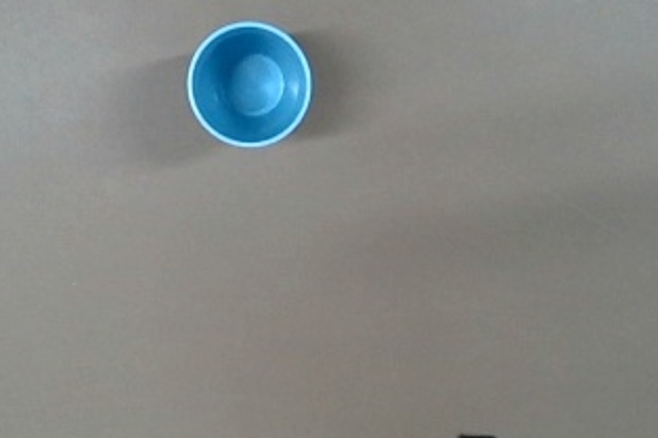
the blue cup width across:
85 millimeters
